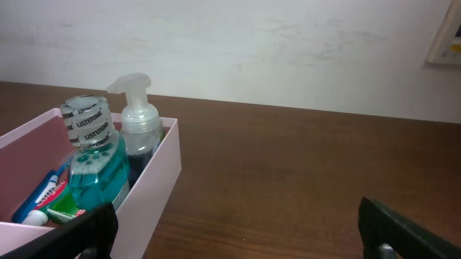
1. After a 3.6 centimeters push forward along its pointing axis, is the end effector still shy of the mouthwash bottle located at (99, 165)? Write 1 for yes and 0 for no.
1
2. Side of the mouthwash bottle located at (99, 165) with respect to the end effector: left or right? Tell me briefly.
Left for the mouthwash bottle located at (99, 165).
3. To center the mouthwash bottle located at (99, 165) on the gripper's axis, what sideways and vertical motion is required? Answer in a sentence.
Go 9.6 centimeters to the left and 2.6 centimeters down.
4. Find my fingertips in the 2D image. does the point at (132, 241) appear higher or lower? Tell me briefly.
The point at (132, 241) is lower in the 2D image.
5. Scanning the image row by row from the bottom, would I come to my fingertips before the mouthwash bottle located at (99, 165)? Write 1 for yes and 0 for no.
1.
